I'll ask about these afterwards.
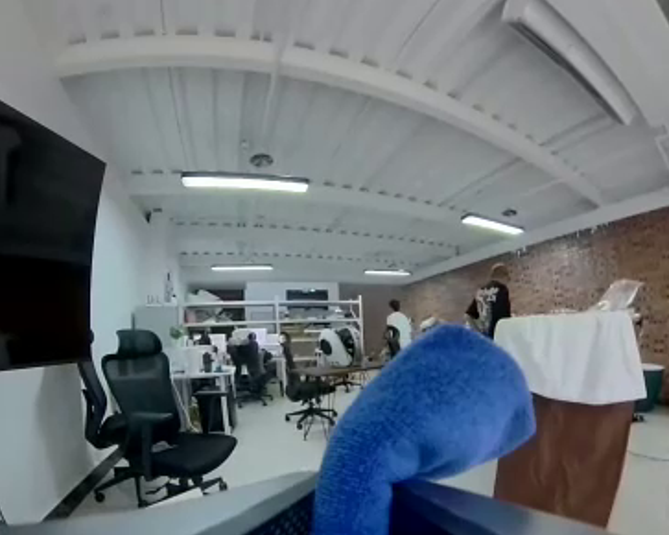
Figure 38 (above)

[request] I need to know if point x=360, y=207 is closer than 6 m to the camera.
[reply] yes
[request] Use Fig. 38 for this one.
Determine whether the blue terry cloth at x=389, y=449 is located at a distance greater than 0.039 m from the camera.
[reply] yes
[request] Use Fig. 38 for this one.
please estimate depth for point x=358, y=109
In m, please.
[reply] 2.30
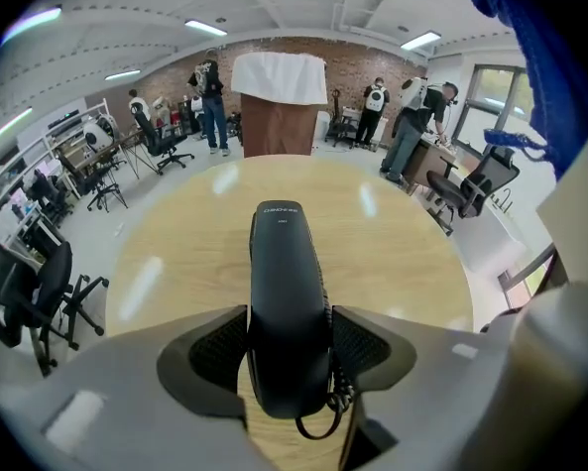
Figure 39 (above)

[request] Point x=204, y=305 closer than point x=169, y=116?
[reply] yes
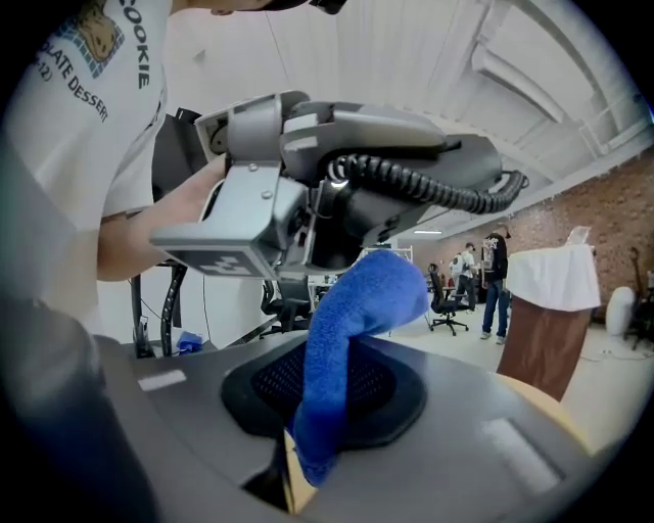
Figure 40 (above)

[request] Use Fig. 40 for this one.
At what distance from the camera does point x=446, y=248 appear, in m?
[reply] 4.39
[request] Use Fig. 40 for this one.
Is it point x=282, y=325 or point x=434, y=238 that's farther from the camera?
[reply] point x=434, y=238
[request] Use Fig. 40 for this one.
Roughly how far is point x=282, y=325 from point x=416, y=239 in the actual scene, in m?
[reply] 4.80
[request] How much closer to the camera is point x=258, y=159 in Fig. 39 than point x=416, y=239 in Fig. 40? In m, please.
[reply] 4.28
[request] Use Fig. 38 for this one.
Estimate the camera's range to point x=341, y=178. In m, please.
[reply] 3.30
